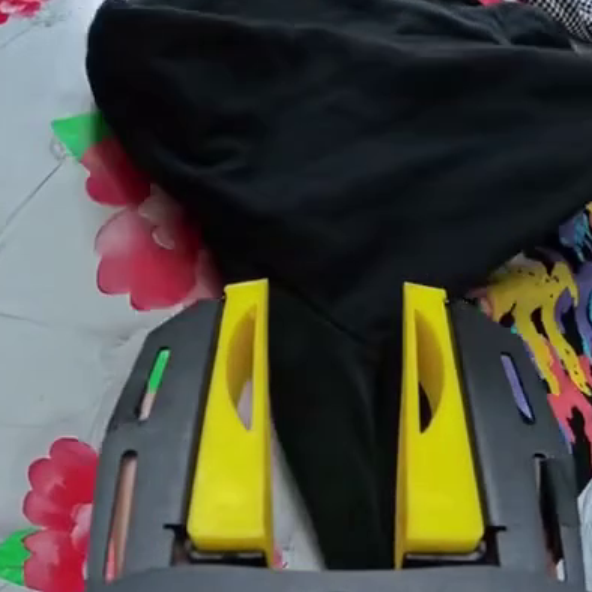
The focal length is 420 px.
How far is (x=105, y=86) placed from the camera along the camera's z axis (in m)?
0.237

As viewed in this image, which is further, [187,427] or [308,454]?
[308,454]

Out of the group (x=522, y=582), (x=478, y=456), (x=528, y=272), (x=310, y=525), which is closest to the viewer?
(x=522, y=582)

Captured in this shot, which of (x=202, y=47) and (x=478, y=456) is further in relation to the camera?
(x=202, y=47)

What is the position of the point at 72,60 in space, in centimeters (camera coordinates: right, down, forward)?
(-16.7, -16.8, 25.9)

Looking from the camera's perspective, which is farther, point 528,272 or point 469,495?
point 528,272

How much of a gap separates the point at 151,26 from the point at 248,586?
276 millimetres

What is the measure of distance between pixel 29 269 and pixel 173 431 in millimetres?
189

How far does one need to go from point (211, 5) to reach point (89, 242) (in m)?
0.224

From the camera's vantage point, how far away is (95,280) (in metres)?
0.225

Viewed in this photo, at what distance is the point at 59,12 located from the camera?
267 mm

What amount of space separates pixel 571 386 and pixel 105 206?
36.6cm

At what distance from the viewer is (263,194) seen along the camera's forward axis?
23.8 cm

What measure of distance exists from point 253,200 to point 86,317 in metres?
0.113

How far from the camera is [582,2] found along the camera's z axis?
57.6 cm

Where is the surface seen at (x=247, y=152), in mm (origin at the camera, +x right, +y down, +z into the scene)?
(-31, -86, 246)

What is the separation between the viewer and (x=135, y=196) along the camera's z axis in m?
0.246

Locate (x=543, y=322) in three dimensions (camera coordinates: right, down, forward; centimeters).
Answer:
(19.8, 2.2, 30.3)

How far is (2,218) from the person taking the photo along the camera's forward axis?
216 millimetres

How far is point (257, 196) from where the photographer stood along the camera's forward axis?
237mm

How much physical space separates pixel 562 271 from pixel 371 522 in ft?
0.855

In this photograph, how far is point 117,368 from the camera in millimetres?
216

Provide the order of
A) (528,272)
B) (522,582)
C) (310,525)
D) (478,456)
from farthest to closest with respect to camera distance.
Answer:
(528,272)
(310,525)
(478,456)
(522,582)
